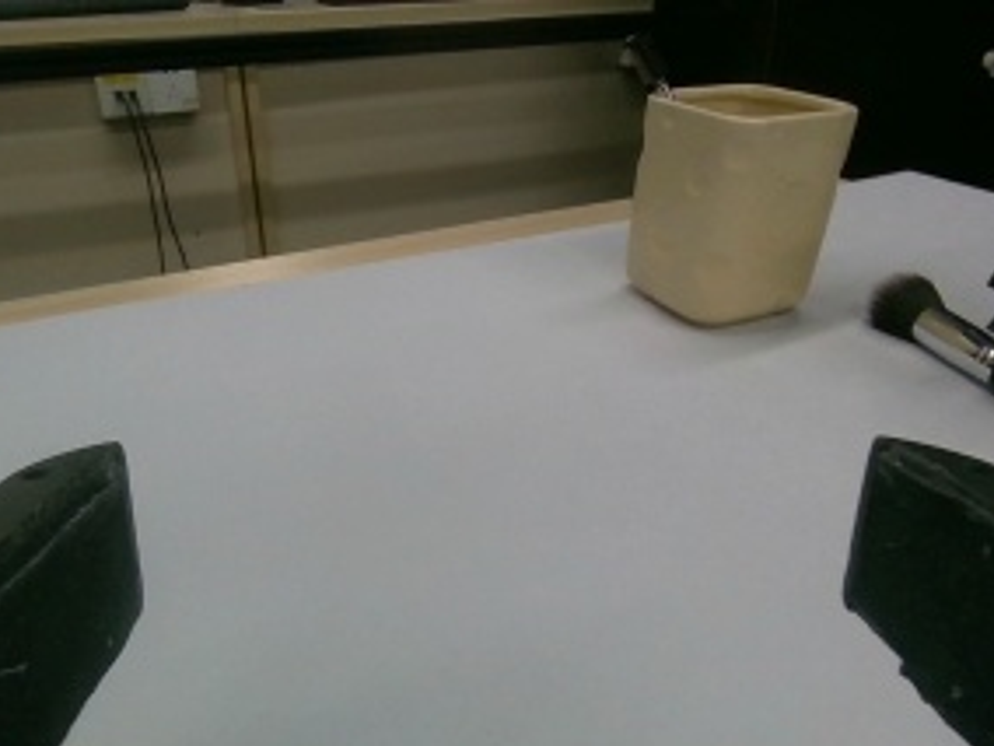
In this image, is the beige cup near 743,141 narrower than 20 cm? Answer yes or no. Yes
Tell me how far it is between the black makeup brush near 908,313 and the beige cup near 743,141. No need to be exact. 13 cm
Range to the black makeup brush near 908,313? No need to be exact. 39 cm
